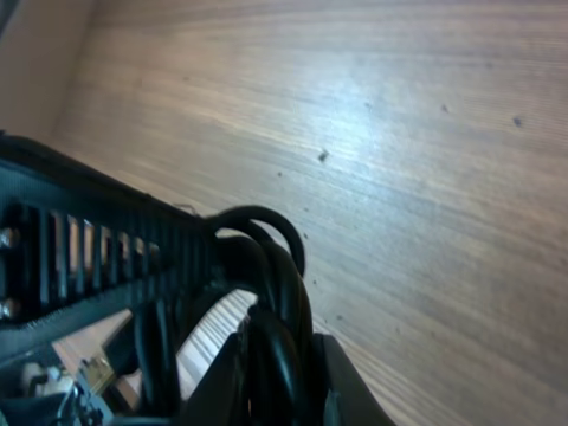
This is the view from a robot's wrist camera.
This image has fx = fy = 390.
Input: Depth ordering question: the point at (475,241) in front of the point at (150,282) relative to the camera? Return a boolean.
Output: False
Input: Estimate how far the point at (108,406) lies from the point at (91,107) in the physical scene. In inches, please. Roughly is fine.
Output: 19 inches
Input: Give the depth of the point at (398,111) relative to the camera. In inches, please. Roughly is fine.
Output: 12 inches
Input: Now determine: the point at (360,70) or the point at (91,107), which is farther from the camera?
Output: The point at (91,107)
